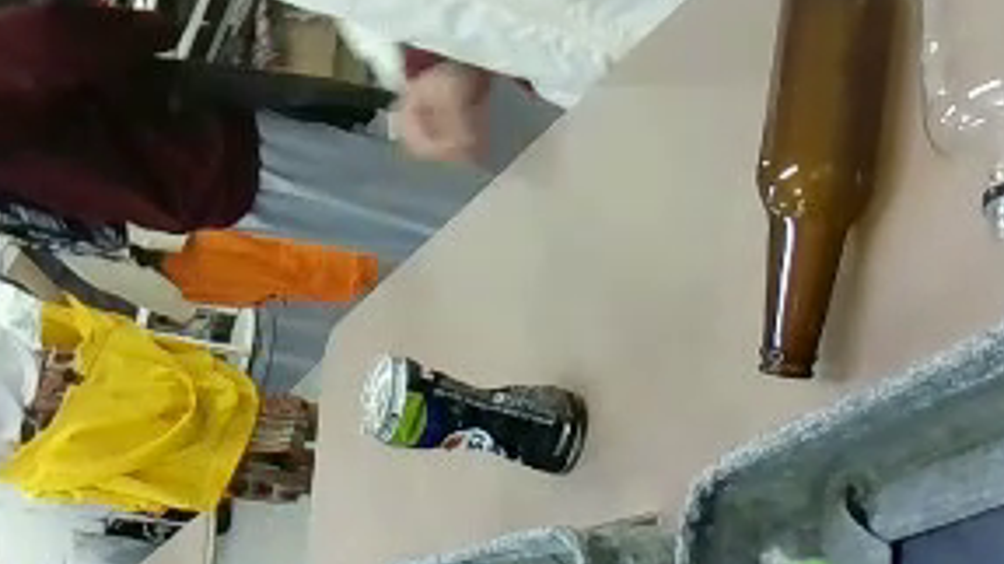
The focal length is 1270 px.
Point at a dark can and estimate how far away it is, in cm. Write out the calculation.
Position in the image: (414, 404)
Edges: (366, 396), (584, 433)
Size in pixels = √((584 − 366)² + (433 − 396)²) = 221 px
Physical size ≈ 13.7 cm
Distance = focal length × physical size ÷ size in pixels = 1270 × 13.7 ÷ 221 = 78.7 cm
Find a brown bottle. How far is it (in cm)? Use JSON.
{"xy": [823, 96], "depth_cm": 54.8}
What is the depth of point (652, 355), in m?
0.726
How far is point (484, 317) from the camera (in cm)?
97.1
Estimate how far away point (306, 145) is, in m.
2.282
